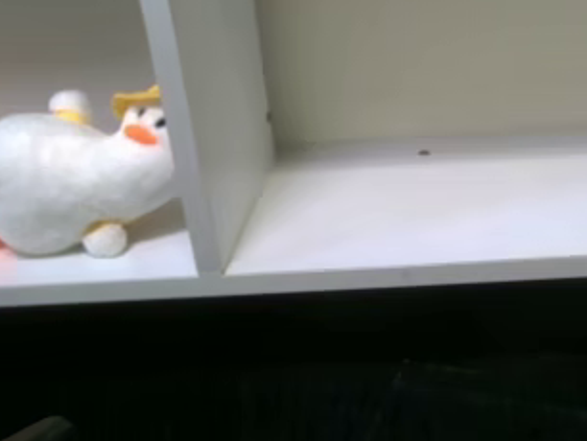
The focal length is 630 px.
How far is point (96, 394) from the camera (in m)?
0.379
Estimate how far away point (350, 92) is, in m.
0.465
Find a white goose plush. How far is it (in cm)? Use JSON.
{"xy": [68, 181], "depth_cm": 31.7}
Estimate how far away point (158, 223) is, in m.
0.369
